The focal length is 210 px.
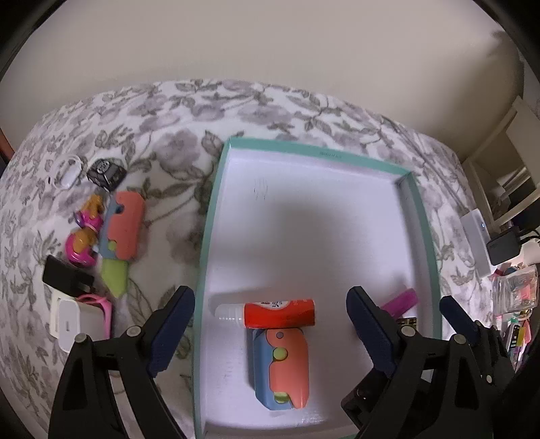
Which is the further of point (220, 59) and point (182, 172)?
point (220, 59)

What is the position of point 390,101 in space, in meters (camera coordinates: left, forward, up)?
(-0.245, 0.304, 0.264)

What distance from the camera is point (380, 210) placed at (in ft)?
0.708

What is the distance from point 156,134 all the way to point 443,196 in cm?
45.5

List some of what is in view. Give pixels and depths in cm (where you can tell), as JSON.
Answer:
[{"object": "white ring", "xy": [68, 168]}, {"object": "white charger", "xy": [78, 324]}, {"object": "teal-rimmed white tray", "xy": [216, 188], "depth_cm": 17.2}, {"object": "black adapter", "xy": [66, 275]}, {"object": "red tube", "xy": [279, 312], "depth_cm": 14.1}, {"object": "coral-and-blue toy carrot knife", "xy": [122, 236], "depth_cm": 15.5}]

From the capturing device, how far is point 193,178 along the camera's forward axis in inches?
8.20

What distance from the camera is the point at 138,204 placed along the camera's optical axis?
0.173 m

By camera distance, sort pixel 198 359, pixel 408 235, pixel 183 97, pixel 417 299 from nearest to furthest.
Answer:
pixel 198 359 < pixel 417 299 < pixel 408 235 < pixel 183 97

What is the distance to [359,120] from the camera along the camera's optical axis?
28.9cm

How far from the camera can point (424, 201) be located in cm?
23.8

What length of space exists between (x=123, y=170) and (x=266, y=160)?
0.172 metres

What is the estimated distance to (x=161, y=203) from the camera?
0.193m

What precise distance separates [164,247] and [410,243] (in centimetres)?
26.6

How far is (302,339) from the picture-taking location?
0.446ft

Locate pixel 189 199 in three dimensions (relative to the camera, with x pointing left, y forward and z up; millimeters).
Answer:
(81, 198, 33)

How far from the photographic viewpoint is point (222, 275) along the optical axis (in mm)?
170

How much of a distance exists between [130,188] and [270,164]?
16.5 centimetres
